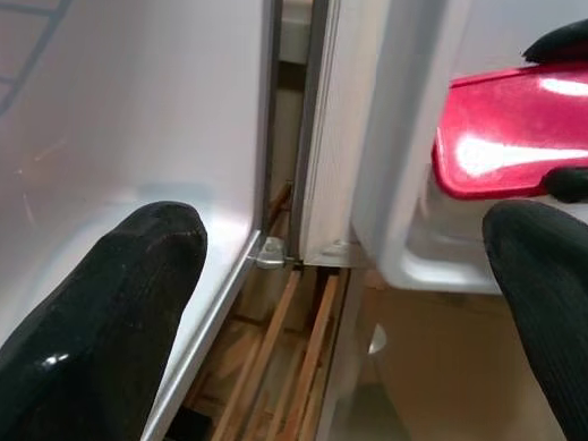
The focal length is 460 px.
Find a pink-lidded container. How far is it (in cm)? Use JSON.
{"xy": [513, 125], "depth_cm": 23.1}
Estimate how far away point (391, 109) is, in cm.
26.2
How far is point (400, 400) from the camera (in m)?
0.915
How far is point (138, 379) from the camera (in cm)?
7.1
